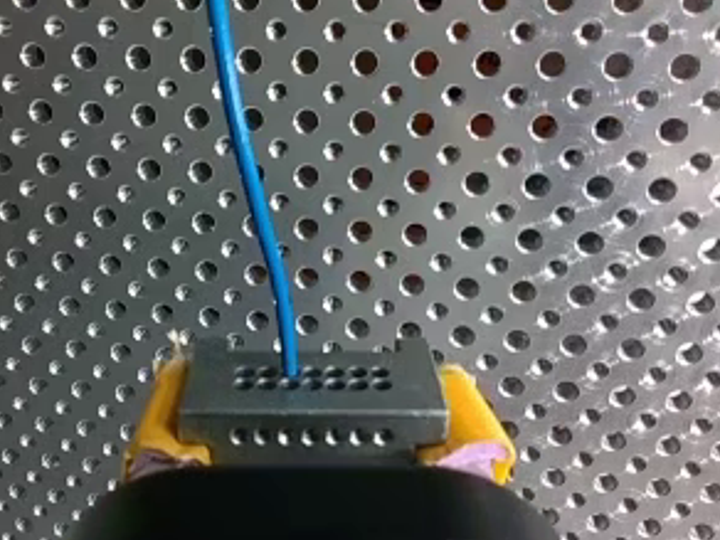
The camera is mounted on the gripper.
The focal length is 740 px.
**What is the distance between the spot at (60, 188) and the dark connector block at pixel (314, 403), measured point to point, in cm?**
~20.8 centimetres

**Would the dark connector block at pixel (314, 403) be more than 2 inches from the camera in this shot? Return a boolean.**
True

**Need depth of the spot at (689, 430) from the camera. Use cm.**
~29.4 centimetres

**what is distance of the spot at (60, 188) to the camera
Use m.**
~0.282 metres

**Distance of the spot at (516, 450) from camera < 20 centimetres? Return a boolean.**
False

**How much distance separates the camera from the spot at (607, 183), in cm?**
~26.4 centimetres

